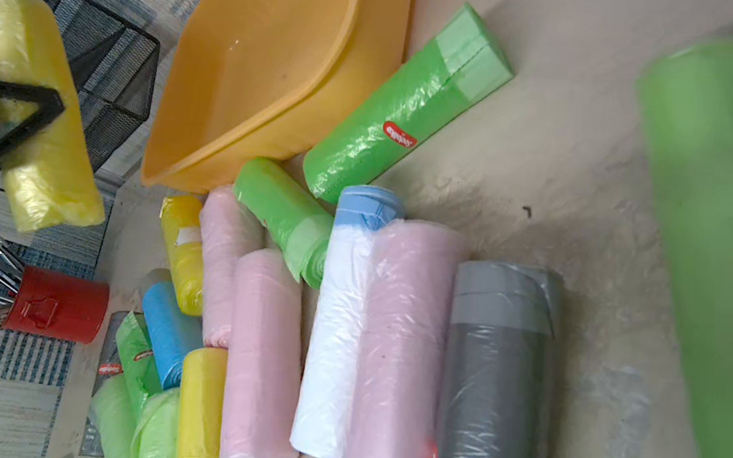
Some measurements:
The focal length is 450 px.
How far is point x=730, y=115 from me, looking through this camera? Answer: Measured from the camera, point x=730, y=115 is 15.0 cm away.
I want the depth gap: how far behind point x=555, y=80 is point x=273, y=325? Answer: Measured from the camera, point x=273, y=325 sits behind point x=555, y=80 by 5.3 cm.
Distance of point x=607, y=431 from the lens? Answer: The scene depth at point x=607, y=431 is 18.5 cm.
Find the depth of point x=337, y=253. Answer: The distance between the lens and point x=337, y=253 is 26.9 cm.
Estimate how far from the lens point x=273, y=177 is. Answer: Relative to the camera, point x=273, y=177 sits at a depth of 37.2 cm.
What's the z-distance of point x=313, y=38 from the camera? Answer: The distance from the camera to point x=313, y=38 is 47.0 cm.
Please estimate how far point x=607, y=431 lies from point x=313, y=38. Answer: The distance of point x=607, y=431 from point x=313, y=38 is about 41.8 cm.
